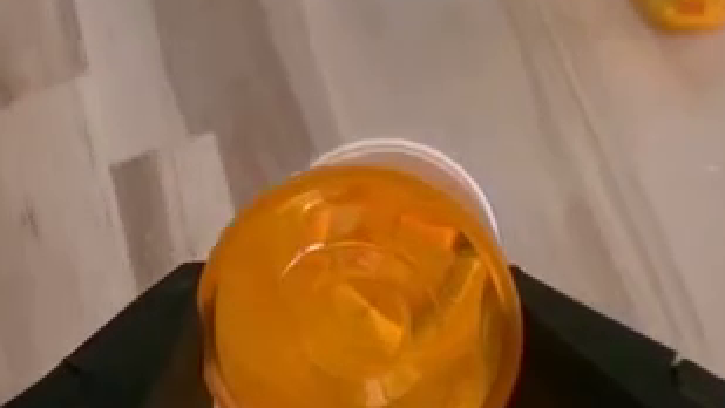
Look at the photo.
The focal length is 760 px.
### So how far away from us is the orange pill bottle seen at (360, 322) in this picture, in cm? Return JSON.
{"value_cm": 9.3}

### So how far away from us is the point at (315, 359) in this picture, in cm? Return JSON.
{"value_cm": 9.3}

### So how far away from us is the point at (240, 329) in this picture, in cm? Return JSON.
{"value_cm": 9.3}

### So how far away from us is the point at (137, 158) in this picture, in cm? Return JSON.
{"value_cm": 28.0}

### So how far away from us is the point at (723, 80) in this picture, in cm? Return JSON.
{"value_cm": 24.5}

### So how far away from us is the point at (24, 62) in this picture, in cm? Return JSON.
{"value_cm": 29.6}

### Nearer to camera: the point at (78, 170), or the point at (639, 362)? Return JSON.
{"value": "point at (639, 362)"}

